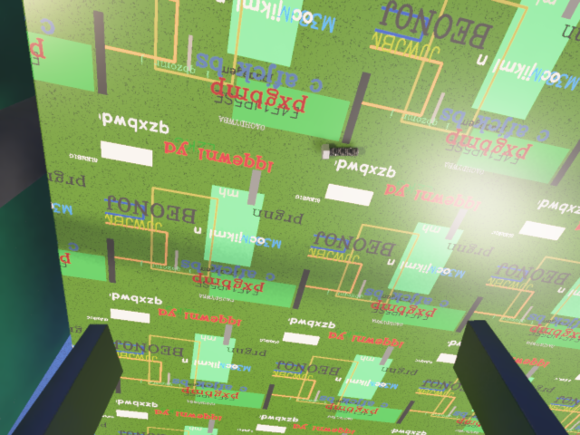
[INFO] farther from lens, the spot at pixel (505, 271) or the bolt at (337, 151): the spot at pixel (505, 271)
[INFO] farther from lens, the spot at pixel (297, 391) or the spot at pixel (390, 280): the spot at pixel (297, 391)
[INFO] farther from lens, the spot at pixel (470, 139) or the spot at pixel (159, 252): the spot at pixel (159, 252)
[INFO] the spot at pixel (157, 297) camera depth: 0.419 m
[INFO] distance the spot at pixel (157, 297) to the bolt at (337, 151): 0.264 m
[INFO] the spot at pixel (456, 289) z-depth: 0.419 m
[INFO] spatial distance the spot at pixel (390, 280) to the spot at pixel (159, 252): 0.254 m
